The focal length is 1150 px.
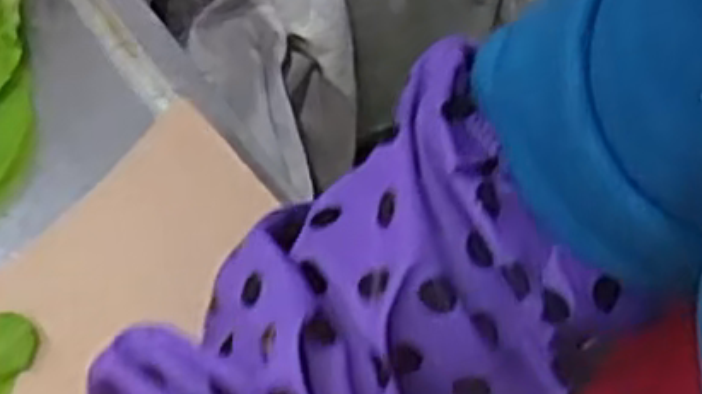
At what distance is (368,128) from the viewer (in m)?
1.223

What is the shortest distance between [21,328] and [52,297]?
0.075 ft

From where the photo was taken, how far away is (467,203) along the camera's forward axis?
0.373 metres

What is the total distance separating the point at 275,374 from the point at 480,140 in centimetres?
10.4

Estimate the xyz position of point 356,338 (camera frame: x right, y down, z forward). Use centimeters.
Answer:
(0.1, 4.5, 36.8)

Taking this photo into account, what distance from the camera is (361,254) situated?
15.02 inches

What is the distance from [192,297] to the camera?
536mm

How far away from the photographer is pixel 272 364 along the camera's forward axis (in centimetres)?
36.4

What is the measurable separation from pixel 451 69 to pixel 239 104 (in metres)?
0.491

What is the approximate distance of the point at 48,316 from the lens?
1.718 ft

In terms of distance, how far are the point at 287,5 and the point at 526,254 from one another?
57.2cm

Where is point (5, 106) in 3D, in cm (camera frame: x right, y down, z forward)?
(-17.6, -4.6, 57.0)

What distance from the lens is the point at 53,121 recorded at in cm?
58.0

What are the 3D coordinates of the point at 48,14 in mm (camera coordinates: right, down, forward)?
(-161, -97, 597)

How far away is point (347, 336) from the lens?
0.368 metres

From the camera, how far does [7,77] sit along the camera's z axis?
57.5cm
